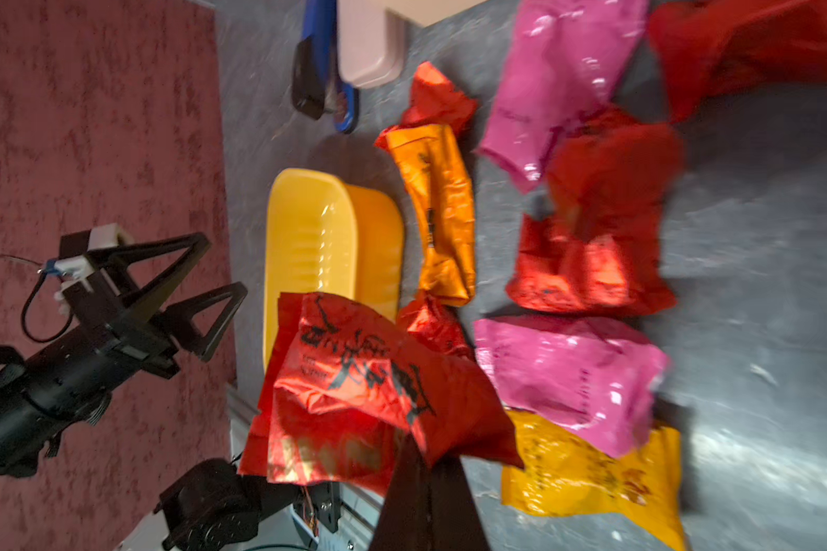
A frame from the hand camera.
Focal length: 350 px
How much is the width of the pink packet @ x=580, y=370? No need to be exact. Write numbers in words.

Six centimetres

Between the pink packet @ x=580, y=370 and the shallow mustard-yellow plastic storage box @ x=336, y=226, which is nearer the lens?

The pink packet

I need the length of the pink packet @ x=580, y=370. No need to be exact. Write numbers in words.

Twelve centimetres

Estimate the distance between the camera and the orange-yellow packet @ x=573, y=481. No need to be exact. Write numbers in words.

Nineteen centimetres

